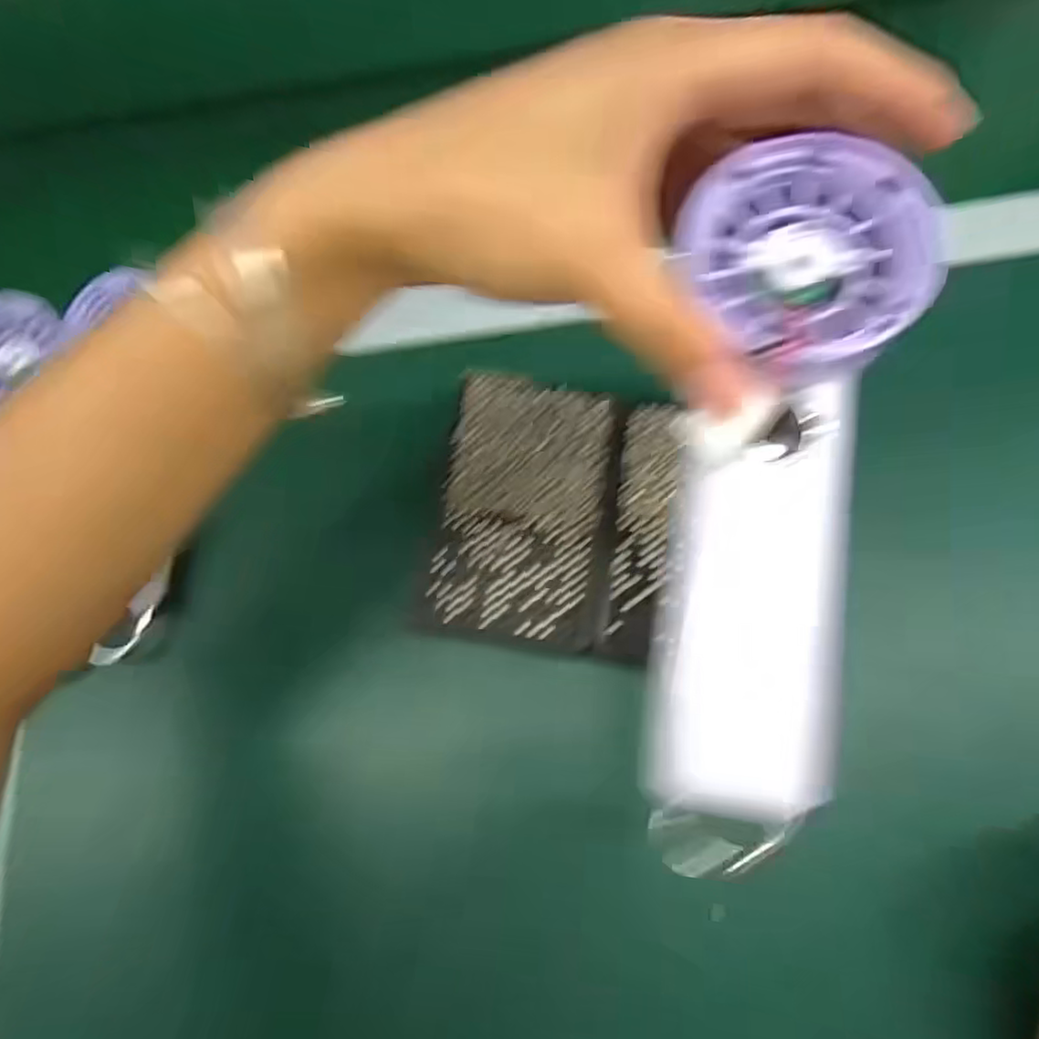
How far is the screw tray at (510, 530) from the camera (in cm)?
33.6
